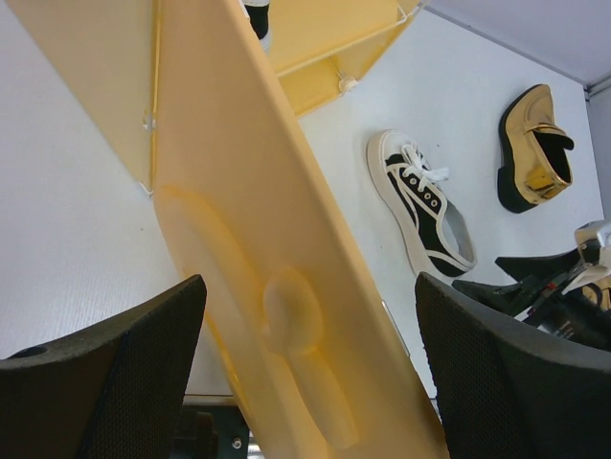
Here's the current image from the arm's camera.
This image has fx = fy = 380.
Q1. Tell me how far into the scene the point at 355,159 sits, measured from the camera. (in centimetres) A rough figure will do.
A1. That's 57 centimetres.

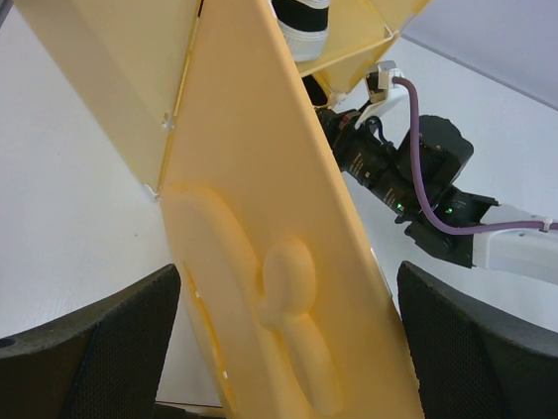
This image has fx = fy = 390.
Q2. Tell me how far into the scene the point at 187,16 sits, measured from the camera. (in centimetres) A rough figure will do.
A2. That's 22 centimetres.

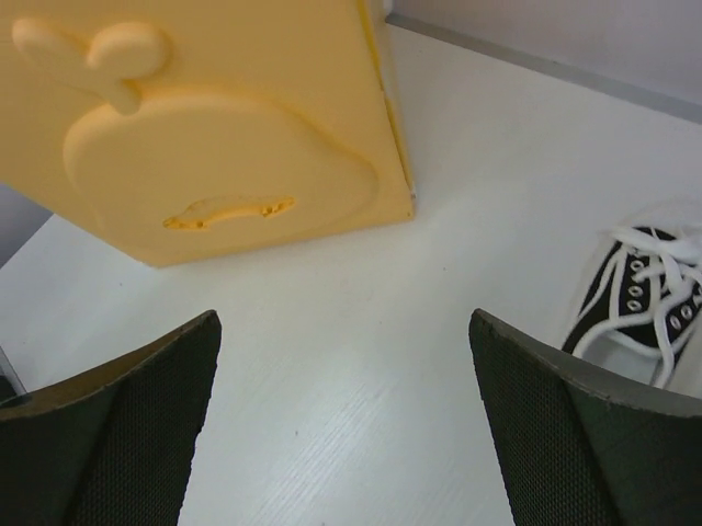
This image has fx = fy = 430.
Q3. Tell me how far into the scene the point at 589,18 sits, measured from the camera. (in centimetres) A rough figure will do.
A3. That's 45 centimetres.

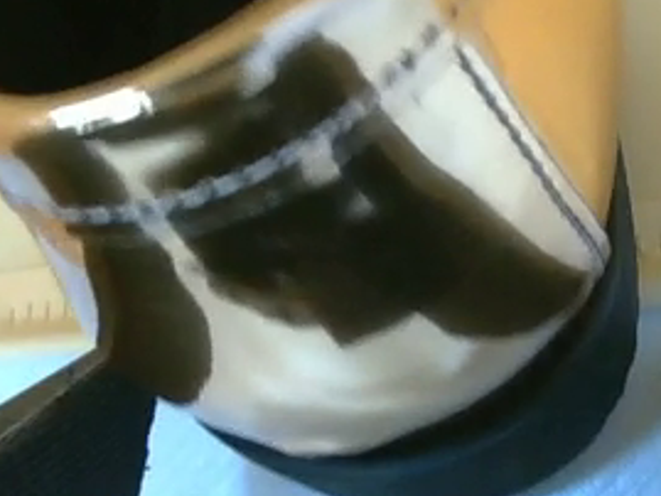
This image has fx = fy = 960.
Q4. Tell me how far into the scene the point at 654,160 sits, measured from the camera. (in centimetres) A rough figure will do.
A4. That's 16 centimetres.

